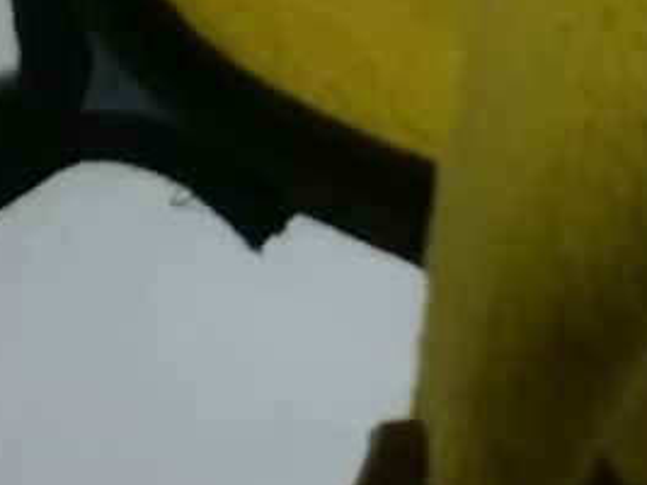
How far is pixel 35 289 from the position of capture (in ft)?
0.66

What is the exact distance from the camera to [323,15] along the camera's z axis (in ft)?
0.52

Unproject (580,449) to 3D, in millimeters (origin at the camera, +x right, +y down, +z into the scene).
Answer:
(19, 15, 110)

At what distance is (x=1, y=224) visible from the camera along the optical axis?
19.9 cm

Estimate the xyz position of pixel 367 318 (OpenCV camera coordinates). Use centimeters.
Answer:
(0.6, 1.0, 19.3)

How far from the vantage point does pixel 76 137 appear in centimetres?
18.7

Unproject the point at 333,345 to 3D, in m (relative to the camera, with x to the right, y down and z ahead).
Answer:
(0.001, 0.014, 0.195)

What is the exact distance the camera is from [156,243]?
0.644ft

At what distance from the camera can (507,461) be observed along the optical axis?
4.14 inches

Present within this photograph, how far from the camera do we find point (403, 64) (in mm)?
159

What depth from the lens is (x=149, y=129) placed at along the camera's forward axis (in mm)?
180

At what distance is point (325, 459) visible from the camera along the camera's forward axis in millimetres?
198
